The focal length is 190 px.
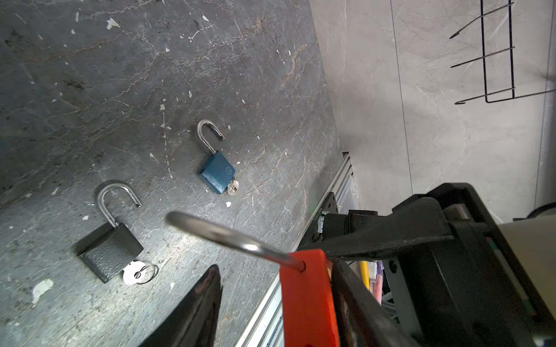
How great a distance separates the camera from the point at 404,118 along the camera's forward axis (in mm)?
561

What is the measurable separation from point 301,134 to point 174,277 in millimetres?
328

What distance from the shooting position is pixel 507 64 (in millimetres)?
415

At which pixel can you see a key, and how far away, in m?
[137,272], 0.170 m

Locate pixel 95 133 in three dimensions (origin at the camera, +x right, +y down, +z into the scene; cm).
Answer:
(-14.7, -2.3, 15.7)

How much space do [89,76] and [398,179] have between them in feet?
2.424

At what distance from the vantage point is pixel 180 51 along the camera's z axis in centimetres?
21.9

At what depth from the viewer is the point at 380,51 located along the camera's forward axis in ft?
1.744

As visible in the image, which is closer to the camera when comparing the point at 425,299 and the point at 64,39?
the point at 425,299

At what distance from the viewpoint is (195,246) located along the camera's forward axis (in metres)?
0.217

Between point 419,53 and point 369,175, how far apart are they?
1.167 ft

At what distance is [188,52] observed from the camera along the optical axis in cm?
22.7

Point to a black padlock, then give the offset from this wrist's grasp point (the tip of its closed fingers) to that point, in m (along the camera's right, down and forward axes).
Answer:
(109, 255), offset (-0.129, 0.015, 0.055)

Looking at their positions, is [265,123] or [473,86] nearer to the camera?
[265,123]

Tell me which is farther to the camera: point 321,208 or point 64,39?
point 321,208

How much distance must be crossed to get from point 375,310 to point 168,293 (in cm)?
20.6

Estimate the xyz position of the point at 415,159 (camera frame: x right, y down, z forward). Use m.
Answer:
(0.417, -0.015, 0.588)

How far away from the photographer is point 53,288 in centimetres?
13.5

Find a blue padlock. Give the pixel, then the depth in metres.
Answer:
(216, 173), 0.230 metres

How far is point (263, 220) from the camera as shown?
12.18 inches
